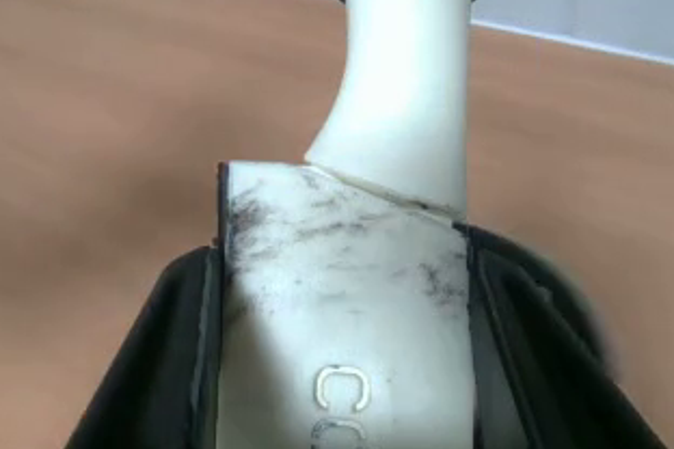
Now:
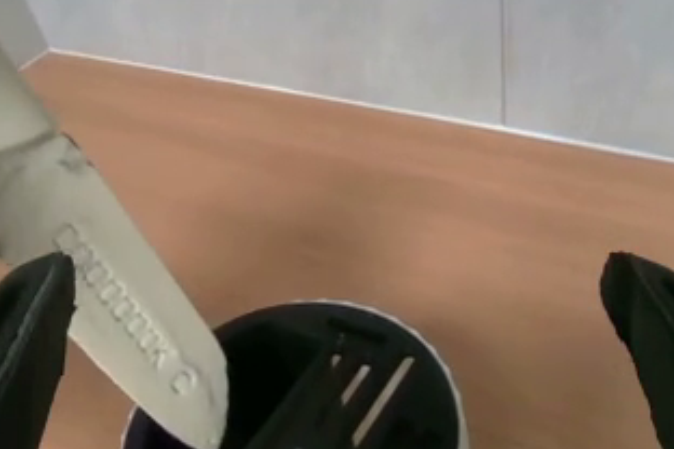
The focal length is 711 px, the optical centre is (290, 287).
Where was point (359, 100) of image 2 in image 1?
hidden
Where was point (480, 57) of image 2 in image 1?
out of view
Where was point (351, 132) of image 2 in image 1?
hidden
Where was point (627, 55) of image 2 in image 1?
out of view
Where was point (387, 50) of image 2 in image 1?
out of view
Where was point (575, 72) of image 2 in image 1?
out of view
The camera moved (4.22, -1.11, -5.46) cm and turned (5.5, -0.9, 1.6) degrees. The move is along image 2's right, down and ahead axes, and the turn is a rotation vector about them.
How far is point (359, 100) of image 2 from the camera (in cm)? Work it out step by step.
Match in image 1: hidden, so can't triangulate
Depth by eye ≈ 82.2 cm
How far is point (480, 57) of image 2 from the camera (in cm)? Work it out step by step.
Match in image 1: out of view, so can't triangulate
Depth by eye ≈ 68.5 cm
